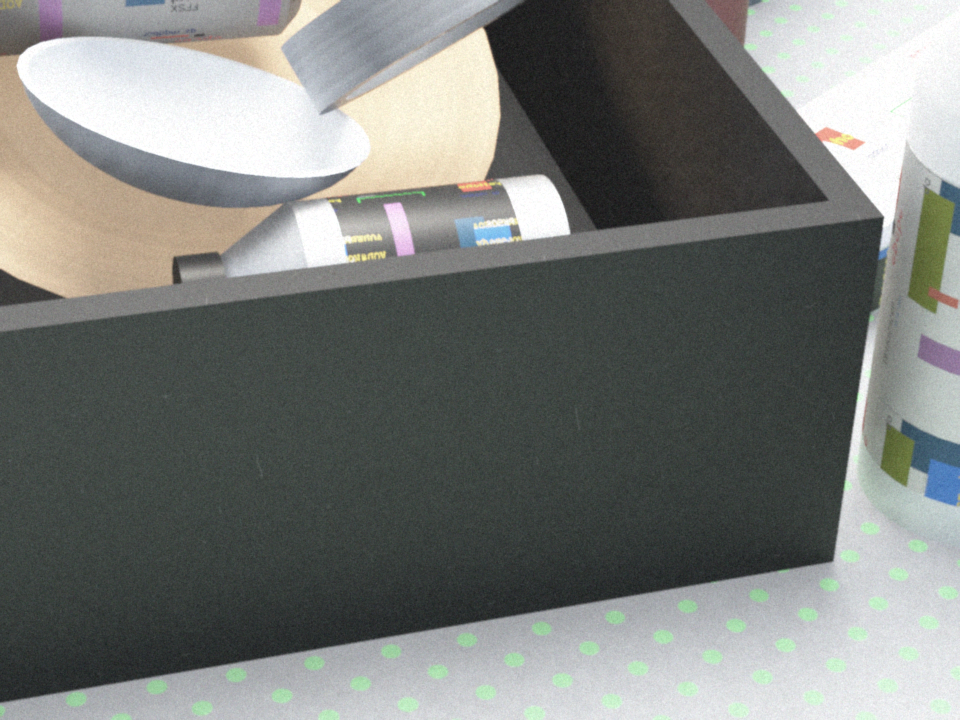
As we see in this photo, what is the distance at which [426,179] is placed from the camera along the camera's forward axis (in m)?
0.75

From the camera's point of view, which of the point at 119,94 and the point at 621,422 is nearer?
the point at 621,422

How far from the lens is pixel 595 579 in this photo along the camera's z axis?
0.62 metres

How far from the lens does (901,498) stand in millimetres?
652

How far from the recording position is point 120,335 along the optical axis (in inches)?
20.88

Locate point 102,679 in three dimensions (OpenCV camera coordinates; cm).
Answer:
(-10.4, 8.8, 59.1)

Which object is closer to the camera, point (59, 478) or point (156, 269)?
point (59, 478)

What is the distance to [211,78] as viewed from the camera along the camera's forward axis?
2.365 ft

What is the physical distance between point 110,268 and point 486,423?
6.95 inches

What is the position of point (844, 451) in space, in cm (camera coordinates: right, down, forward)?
(10.5, 2.6, 61.9)

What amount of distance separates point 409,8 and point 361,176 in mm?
122

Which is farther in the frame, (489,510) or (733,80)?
(733,80)

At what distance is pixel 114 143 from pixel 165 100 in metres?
0.09

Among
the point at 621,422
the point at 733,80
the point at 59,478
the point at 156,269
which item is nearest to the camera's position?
the point at 59,478

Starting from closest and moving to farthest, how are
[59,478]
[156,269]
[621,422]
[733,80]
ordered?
[59,478] → [621,422] → [733,80] → [156,269]

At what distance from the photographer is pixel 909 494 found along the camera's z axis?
64.9 centimetres

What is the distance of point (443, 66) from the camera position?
0.78m

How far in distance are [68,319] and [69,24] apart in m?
0.20

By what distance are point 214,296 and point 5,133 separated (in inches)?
8.84

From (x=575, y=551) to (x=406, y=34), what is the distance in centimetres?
16.2

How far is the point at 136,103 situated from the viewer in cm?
70.7

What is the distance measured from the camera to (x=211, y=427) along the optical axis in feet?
1.82

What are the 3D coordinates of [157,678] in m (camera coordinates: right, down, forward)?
(-0.089, 0.088, 0.595)
